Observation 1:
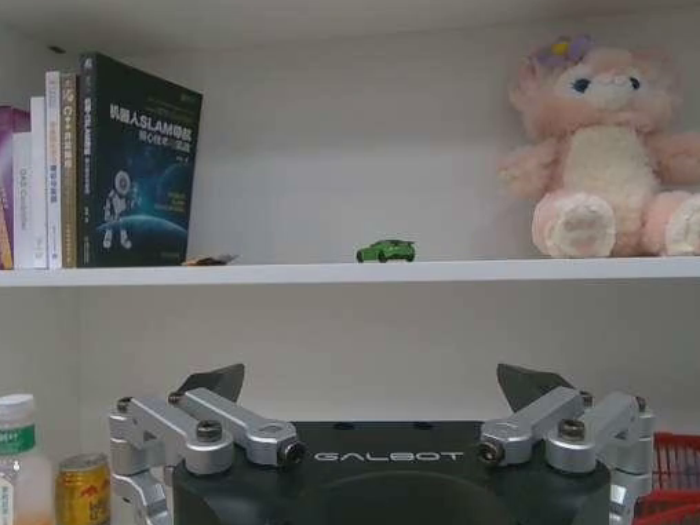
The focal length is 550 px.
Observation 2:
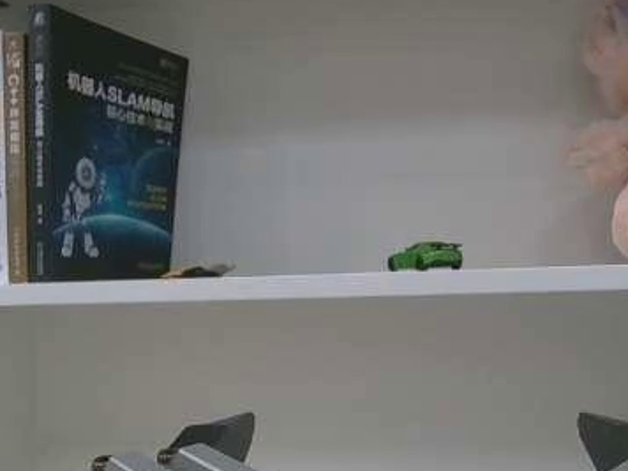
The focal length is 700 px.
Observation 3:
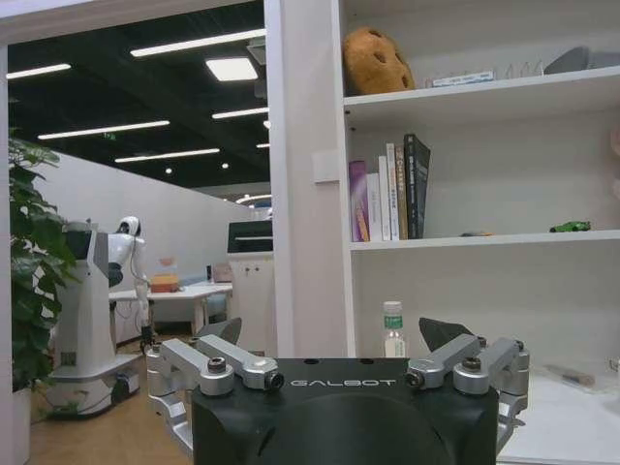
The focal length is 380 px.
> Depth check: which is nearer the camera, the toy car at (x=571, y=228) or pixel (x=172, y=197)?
The toy car at (x=571, y=228).
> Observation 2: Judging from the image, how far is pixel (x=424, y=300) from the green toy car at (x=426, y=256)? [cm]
Roughly 20.2 cm.
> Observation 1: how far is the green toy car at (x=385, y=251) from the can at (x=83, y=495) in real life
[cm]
Roughly 49.4 cm.
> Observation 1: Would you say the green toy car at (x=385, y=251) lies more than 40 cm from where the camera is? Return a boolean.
True
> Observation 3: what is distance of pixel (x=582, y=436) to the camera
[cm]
Roughly 66.6 cm.
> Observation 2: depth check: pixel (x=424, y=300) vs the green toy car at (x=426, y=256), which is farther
Pixel (x=424, y=300).
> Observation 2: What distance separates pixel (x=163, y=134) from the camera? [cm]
Roughly 80.3 cm.
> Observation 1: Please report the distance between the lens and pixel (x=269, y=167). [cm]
Roughly 78.8 cm.
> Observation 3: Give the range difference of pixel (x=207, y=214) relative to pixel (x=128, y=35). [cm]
Roughly 150.9 cm.
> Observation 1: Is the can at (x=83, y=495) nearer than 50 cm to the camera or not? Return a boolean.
False
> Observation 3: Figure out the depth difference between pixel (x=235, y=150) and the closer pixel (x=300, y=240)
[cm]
Roughly 539.4 cm.
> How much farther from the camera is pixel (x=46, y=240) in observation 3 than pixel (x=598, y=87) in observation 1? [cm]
147.1 cm.
